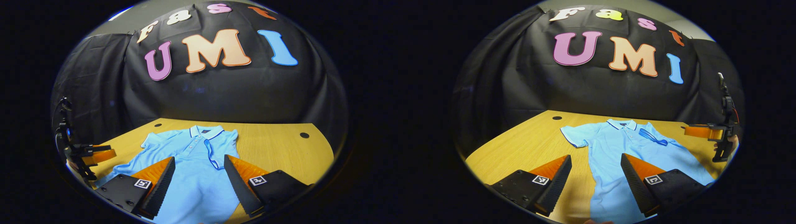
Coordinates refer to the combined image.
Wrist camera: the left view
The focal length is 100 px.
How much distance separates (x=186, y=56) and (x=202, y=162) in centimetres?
60.4

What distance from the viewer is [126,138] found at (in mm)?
457

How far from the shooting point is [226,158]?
0.458 feet

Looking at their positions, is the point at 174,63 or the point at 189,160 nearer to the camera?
the point at 189,160

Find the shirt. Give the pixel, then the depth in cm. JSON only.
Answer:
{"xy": [224, 143], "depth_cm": 34.8}

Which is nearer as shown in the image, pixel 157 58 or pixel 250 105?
pixel 250 105

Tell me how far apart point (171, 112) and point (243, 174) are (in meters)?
0.673

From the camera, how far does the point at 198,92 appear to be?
1.846 ft

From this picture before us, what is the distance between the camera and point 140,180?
0.203 feet

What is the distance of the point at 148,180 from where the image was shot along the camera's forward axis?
0.069m

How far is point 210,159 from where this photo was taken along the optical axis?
0.269 m

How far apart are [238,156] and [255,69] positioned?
17.60 inches

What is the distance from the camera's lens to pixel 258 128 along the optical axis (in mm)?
407

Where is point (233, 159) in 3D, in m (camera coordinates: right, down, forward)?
(0.048, 0.072, 0.121)

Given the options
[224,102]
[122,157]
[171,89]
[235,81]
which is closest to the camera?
[122,157]

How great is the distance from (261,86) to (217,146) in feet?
1.251

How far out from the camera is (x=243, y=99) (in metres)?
0.471

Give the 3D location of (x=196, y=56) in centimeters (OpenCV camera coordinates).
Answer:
(-1.3, -37.9, 47.9)
